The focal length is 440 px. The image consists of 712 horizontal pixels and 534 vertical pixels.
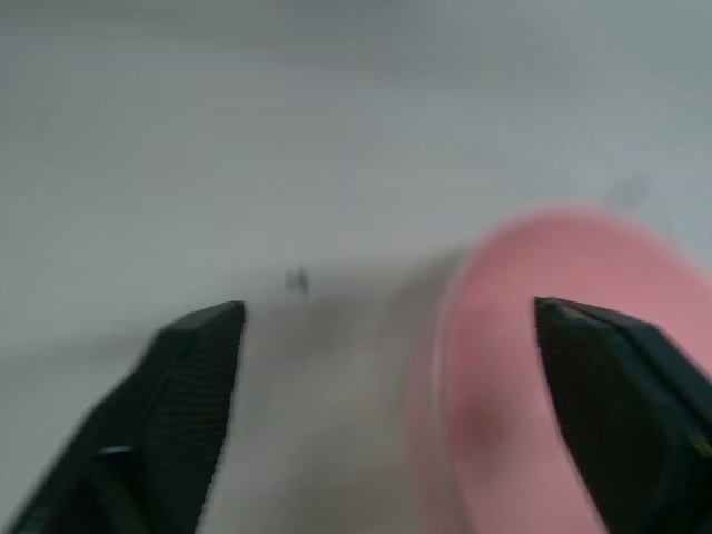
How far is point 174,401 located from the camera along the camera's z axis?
2.56 inches

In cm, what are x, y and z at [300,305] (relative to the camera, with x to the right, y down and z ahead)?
(-1.7, 1.3, 15.1)

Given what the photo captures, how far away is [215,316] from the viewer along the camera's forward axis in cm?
8.7

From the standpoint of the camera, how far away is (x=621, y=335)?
0.073 metres

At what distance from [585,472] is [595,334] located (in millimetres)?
24

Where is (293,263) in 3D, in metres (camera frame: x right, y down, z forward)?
(-0.021, -0.001, 0.160)

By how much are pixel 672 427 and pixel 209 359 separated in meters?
0.072

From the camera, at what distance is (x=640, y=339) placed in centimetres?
7.0

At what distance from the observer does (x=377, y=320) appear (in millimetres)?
158

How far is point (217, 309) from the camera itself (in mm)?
93

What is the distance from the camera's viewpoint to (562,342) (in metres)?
0.086

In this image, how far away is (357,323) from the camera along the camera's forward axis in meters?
0.155

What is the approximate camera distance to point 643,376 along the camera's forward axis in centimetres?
6.5

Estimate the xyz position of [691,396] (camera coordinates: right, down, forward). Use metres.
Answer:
(0.047, 0.018, 0.060)

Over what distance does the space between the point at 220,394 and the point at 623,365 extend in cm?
6.9
